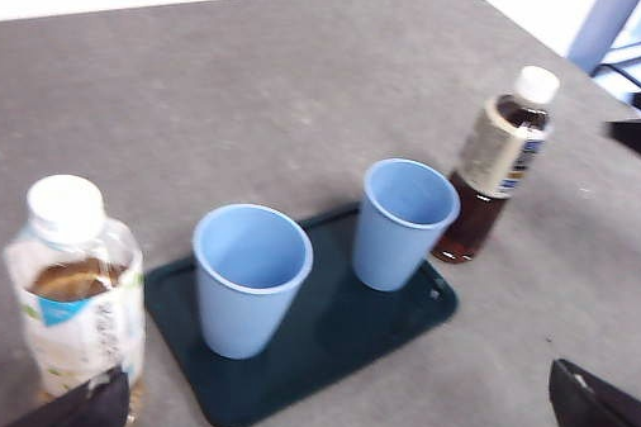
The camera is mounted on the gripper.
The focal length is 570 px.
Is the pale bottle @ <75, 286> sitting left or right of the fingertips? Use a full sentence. Horizontally, the pale bottle @ <75, 286> is offset from the gripper to the left.
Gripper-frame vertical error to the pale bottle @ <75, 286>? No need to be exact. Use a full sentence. The TCP, moving up or down in gripper coordinates to center on the pale bottle @ <75, 286>, needs to go 5 centimeters down.
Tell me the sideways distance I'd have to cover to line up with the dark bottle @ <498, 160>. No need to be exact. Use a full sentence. The side-to-side move that centers the gripper on the dark bottle @ <498, 160> is 14 centimeters right.
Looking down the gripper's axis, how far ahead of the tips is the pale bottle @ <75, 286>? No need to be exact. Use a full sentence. The pale bottle @ <75, 286> lies ahead of the gripper tips, along the gripper axis, by 16 centimeters.
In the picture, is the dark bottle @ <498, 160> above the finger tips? Yes.
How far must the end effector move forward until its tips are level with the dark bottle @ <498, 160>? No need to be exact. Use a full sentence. Ignoring sideways offset, the dark bottle @ <498, 160> is ahead of the fingertips along the approach axis by 41 centimeters.
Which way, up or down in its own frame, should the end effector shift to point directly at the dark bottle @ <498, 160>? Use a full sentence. For pointing at the dark bottle @ <498, 160>, the required vertical shift in the gripper's frame is down.
